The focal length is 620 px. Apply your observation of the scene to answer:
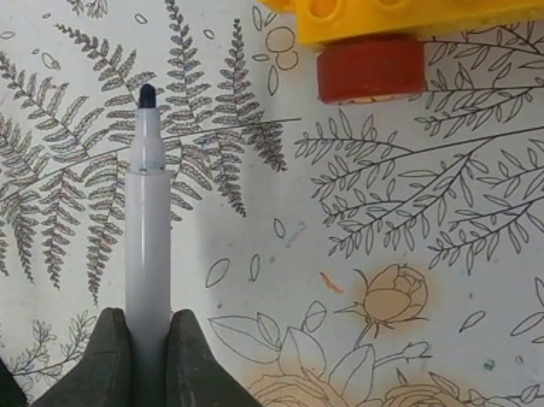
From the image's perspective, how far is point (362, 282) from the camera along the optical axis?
19.2cm

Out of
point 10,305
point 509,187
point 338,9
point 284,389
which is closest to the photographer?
point 338,9

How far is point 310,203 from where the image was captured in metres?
0.195

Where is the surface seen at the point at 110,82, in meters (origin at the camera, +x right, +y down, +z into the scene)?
(-0.057, -0.042, 0.212)

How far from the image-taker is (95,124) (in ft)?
0.705

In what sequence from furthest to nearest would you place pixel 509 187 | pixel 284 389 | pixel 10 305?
pixel 10 305, pixel 284 389, pixel 509 187

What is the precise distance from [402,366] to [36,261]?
0.450 ft

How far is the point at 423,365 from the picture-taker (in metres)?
0.188

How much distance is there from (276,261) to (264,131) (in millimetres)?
41

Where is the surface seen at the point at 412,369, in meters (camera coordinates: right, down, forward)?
(0.041, 0.049, 0.189)

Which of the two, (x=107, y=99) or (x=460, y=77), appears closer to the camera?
(x=460, y=77)

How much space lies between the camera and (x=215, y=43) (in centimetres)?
19.9

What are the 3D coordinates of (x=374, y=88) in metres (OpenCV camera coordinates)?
(0.025, -0.029, 0.164)

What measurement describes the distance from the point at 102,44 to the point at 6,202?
7.3cm

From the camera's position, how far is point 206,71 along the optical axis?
20.1 cm

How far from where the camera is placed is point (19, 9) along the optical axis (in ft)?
0.724

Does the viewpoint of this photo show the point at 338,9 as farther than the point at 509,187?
No

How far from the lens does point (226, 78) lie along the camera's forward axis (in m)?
0.199

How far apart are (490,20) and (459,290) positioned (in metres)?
0.072

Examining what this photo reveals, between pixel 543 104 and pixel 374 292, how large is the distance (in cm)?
6.7

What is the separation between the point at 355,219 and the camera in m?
0.191

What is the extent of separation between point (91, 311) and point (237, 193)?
7.4 cm

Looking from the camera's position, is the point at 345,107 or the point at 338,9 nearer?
the point at 338,9
